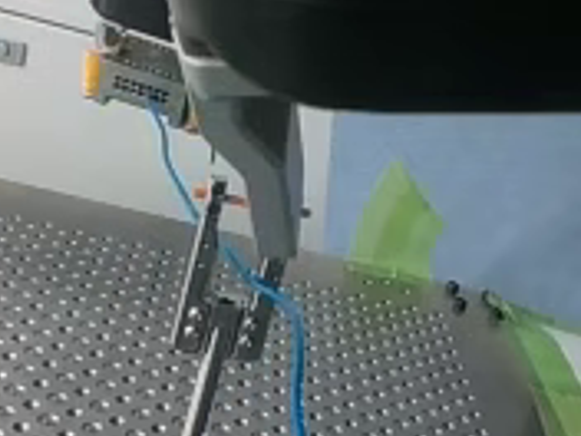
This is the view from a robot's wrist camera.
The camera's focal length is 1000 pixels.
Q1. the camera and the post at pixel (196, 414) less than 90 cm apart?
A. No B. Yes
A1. B

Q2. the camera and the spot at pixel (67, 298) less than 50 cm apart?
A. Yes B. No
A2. B

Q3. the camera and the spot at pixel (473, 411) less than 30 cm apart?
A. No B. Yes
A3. A

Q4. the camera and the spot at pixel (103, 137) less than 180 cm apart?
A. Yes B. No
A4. A

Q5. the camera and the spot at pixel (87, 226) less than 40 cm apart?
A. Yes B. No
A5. B

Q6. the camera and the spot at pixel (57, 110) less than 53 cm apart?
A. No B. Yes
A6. A

